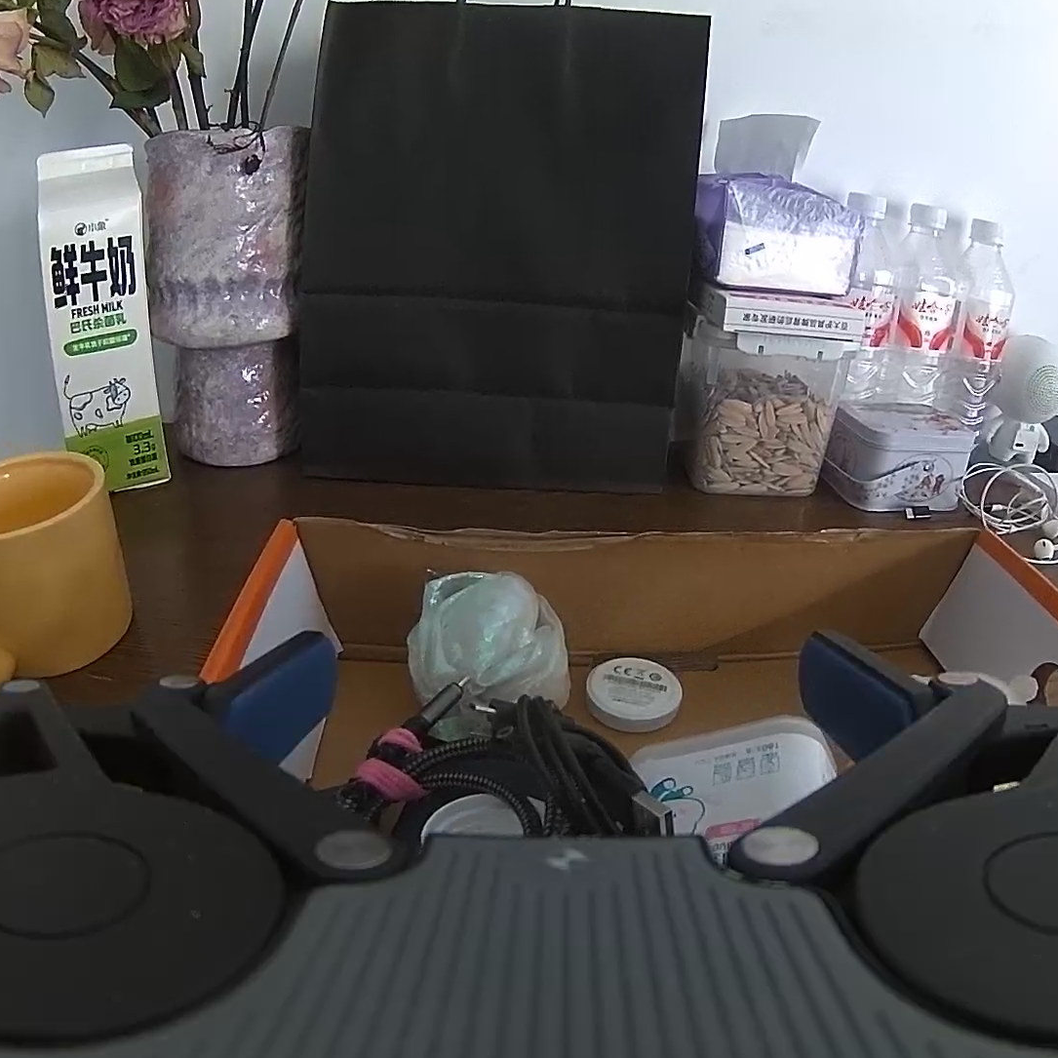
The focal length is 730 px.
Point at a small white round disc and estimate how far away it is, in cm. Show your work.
Pixel: (634, 691)
Endpoints: (586, 695), (683, 695)
Size in the image = 683 - 586 = 97 px
Actual size ≈ 4.1 cm
Distance from the camera = focal length · actual size / size in the image = 730 · 4.1 / 97 = 30.9 cm
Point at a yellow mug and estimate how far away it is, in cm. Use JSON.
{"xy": [31, 576], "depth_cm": 24.4}
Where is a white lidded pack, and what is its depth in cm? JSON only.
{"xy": [733, 773], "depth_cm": 18.2}
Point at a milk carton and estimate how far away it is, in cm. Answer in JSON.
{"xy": [101, 314], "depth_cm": 39.0}
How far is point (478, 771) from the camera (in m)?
0.20
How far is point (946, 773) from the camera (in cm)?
7.2
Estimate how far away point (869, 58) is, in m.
0.50
